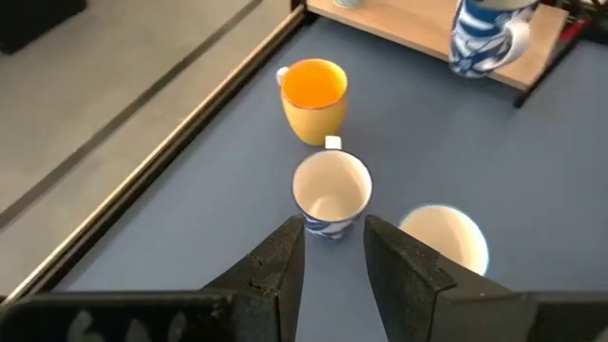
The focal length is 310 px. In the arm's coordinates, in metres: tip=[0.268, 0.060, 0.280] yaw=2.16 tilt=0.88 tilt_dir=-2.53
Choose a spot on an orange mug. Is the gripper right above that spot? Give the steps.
Orange mug: pixel (313, 98)
Going straight down, the gripper lands at: (324, 314)
Gap right in the picture ≈ -0.008 m
Gap up in the picture ≈ 0.265 m
Picture right, in the arm's axes = (cos(yaw), sin(yaw)) = (cos(2.16), sin(2.16)) = (-0.556, 0.831)
Picture up, in the arm's axes = (-sin(yaw), cos(yaw)) = (-0.831, -0.556)
Move = gap right * picture right + gap up * picture up = -0.008 * (-0.556, 0.831) + 0.265 * (-0.831, -0.556) = (-0.216, -0.154) m
Target = tip + move = (0.268, 0.060) + (-0.216, -0.154) = (0.052, -0.094) m
Distance to move = sqrt((-0.216)^2 + (-0.154)^2) = 0.265 m
Lined up (within 0.02 m)? 0.265 >= 0.02, so no
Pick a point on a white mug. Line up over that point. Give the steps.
White mug: pixel (331, 193)
Going straight down, the gripper lands at: (324, 314)
Gap right in the picture ≈ 0.012 m
Gap up in the picture ≈ 0.141 m
Picture right, in the arm's axes = (cos(yaw), sin(yaw)) = (cos(2.16), sin(2.16)) = (-0.556, 0.831)
Picture up, in the arm's axes = (-sin(yaw), cos(yaw)) = (-0.831, -0.556)
Move = gap right * picture right + gap up * picture up = 0.012 * (-0.556, 0.831) + 0.141 * (-0.831, -0.556) = (-0.124, -0.068) m
Target = tip + move = (0.268, 0.060) + (-0.124, -0.068) = (0.144, -0.008) m
Distance to move = sqrt((-0.124)^2 + (-0.068)^2) = 0.141 m
Lined up before the move (within 0.02 m)? 0.141 >= 0.02, so no
